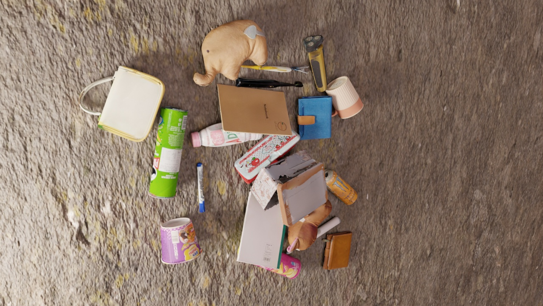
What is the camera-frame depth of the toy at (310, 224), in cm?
123.3
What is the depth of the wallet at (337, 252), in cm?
137.5
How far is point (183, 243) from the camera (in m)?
1.017
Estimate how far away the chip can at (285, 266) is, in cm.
123.3
